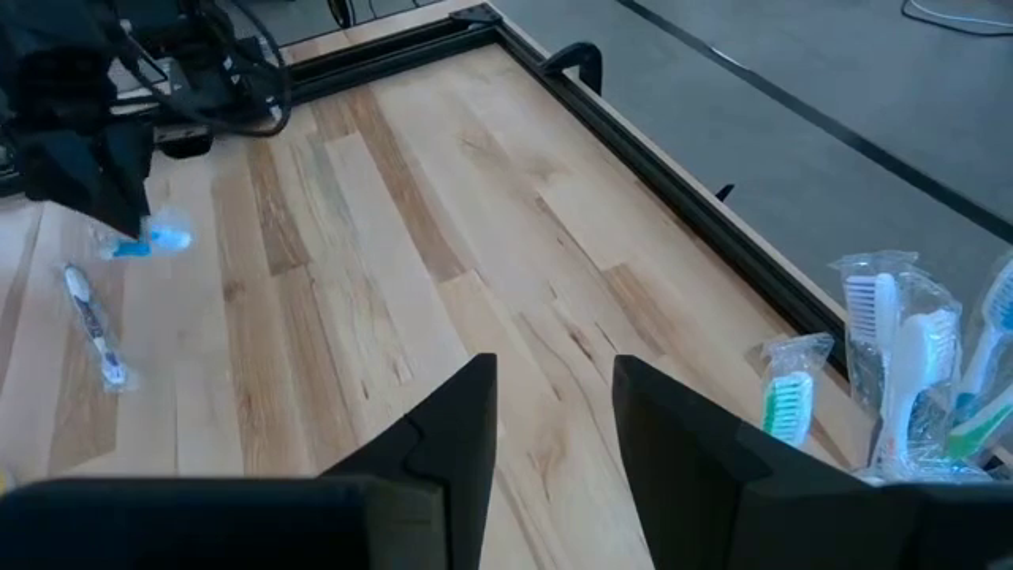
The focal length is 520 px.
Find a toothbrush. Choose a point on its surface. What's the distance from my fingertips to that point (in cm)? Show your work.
Where the fingertips would meet: pixel (556, 374), depth ≈ 10.9 cm
Toothbrush: pixel (789, 390), depth ≈ 18.8 cm
Forward = object depth - fingertip depth = 18.8 - 10.9 = 7.9 cm
Right of the fingertips ≈ 9.3 cm
Down from the fingertips ≈ 2.0 cm
Distance = sqrt(forward^2 + right^2 + down^2) = sqrt(7.9^2 + 9.3^2 + 2.0^2) = 12.4 cm
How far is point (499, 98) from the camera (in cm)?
61.8
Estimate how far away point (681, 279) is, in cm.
42.3
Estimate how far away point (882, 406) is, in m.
0.202
